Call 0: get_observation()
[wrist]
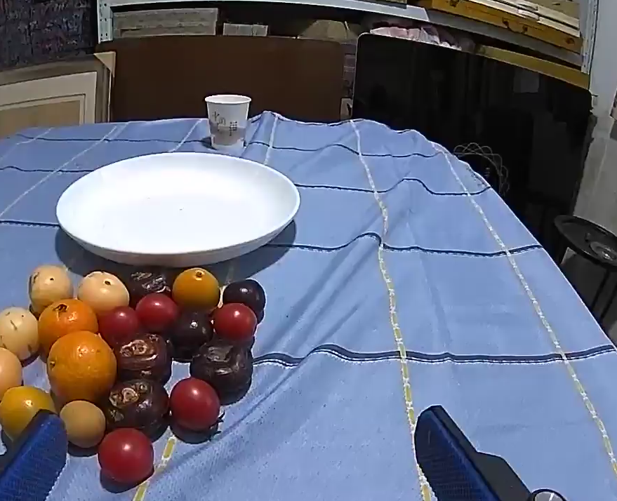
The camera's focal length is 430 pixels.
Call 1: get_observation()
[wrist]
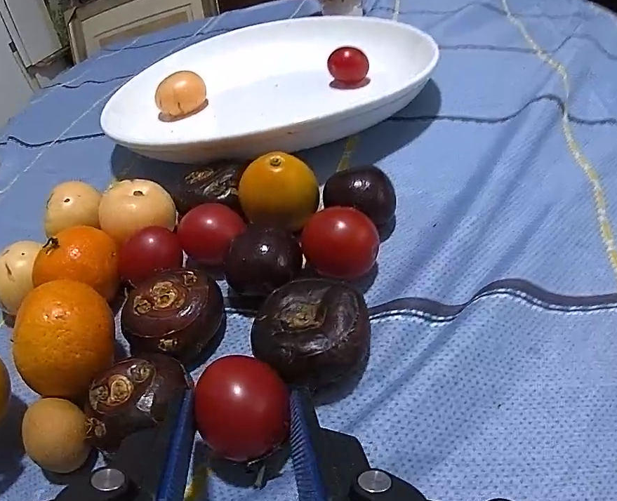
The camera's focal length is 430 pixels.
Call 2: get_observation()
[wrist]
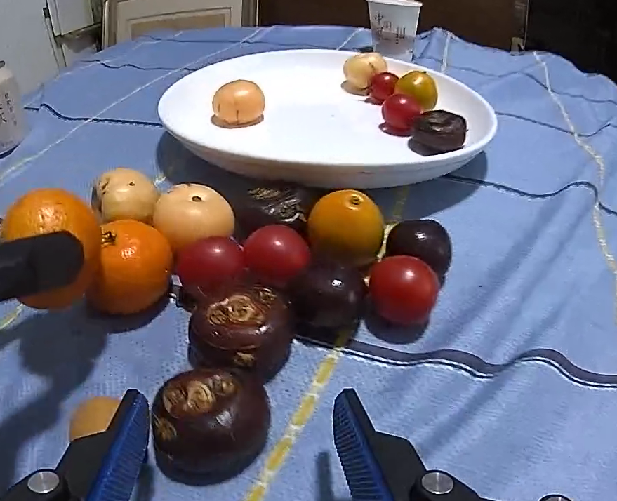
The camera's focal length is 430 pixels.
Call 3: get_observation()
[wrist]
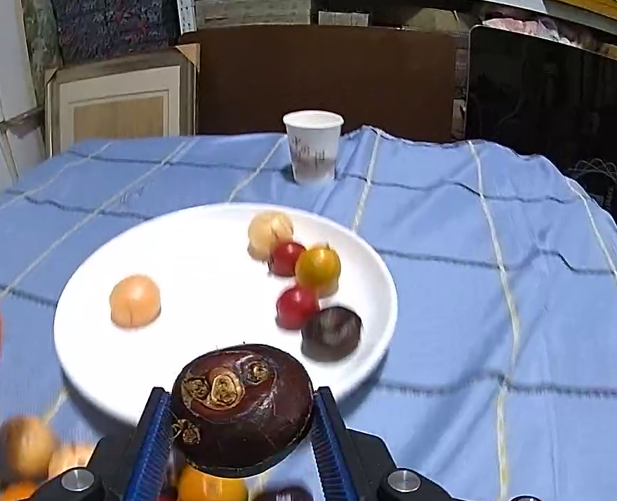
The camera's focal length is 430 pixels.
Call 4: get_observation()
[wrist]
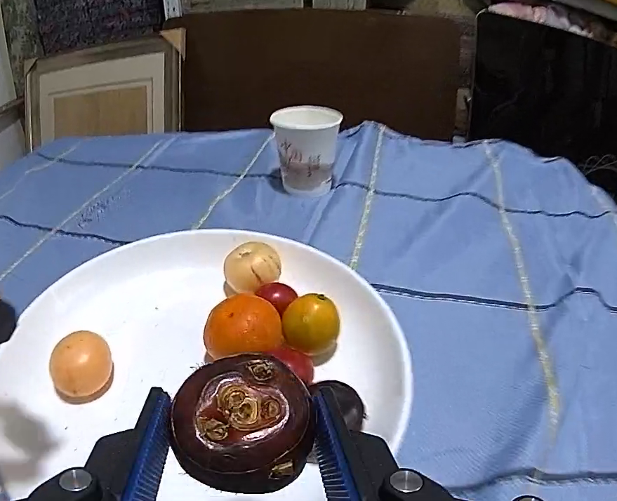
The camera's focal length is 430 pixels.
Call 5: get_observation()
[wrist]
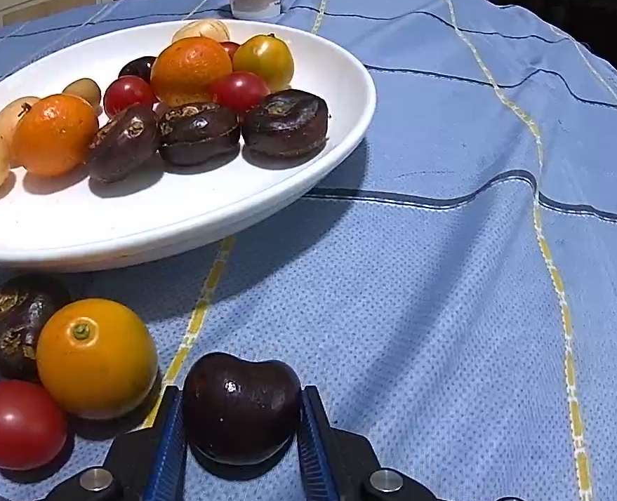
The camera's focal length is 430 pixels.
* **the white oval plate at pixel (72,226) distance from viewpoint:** 7 in
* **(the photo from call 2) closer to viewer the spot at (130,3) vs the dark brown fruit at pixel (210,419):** the dark brown fruit at pixel (210,419)
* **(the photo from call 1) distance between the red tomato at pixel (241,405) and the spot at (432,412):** 2 in
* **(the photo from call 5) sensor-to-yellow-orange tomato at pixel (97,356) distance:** 4 in
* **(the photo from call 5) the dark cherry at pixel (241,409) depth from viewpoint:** 4 in
